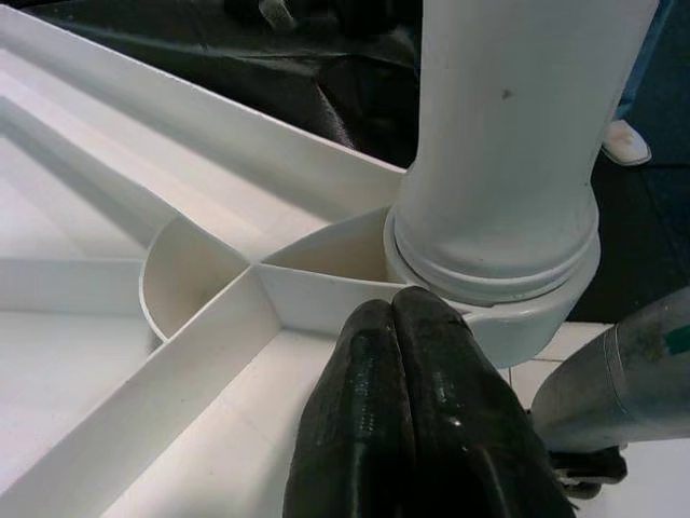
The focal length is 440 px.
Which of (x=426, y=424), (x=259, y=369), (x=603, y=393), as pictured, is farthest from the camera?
(x=603, y=393)

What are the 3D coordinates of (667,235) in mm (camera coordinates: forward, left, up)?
(879, -644, 49)

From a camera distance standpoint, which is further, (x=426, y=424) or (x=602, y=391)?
(x=602, y=391)

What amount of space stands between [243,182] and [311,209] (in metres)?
0.039

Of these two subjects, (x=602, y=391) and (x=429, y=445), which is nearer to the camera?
(x=429, y=445)

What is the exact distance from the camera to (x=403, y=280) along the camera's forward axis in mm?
107

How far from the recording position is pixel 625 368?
345 mm

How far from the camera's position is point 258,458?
0.411 feet

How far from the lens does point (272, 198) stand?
0.187 metres

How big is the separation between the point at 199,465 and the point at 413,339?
0.093 m

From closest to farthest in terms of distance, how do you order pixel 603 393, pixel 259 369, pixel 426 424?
pixel 426 424
pixel 259 369
pixel 603 393

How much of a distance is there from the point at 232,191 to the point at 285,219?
1.29 inches

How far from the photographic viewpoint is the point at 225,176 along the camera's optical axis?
0.657 feet

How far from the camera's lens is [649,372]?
0.322m

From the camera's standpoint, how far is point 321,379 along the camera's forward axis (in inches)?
3.05

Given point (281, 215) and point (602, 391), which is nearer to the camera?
point (281, 215)

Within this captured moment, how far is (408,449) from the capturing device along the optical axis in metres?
0.062

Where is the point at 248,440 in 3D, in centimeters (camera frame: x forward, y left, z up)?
(12.9, 3.0, -5.4)

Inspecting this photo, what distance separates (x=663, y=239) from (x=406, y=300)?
1.009 meters

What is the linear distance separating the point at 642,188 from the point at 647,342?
29.06 inches

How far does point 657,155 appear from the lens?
3.107ft

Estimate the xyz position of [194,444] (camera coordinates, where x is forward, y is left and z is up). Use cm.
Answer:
(13.1, 4.7, -5.6)

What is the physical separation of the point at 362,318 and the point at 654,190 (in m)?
1.061
